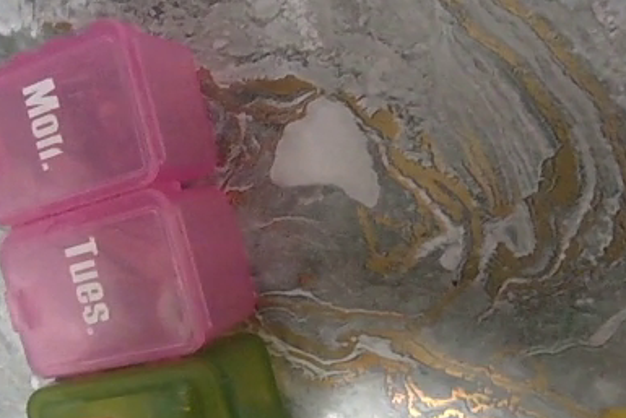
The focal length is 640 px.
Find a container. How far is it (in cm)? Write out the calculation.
Pixel: (122, 277)
Edges: (11, 312), (244, 250)
Size in pixels = sqrt((244 - 11)^2 + (312 - 250)^2) = 241 px
Actual size: about 4.3 cm
Depth = focal length * actual size / size in pixels = 640 * 4.3 / 241 = 11.4 cm
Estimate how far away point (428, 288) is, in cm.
11.3
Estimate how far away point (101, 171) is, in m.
0.106
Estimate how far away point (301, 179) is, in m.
0.119
